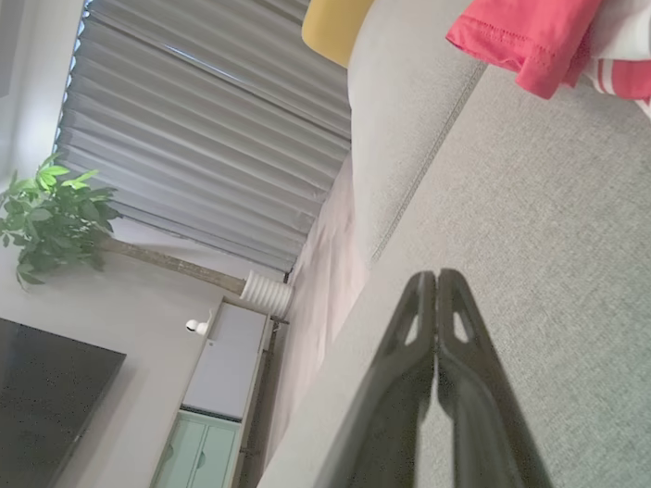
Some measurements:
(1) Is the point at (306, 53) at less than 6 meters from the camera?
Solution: Yes
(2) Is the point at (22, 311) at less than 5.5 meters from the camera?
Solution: Yes
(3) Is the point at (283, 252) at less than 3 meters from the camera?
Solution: No
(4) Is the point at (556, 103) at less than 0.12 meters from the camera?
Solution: No
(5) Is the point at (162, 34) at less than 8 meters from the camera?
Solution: Yes
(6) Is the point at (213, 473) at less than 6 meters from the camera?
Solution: Yes
